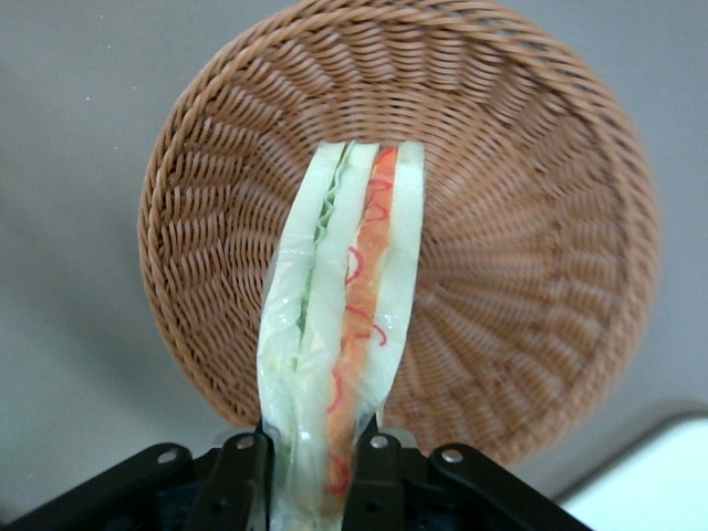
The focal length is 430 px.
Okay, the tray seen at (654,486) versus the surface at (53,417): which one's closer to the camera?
the tray seen at (654,486)

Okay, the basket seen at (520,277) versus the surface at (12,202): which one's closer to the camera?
the basket seen at (520,277)

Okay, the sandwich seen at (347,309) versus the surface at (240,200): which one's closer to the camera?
the sandwich seen at (347,309)

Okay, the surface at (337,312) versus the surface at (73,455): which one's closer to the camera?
the surface at (337,312)

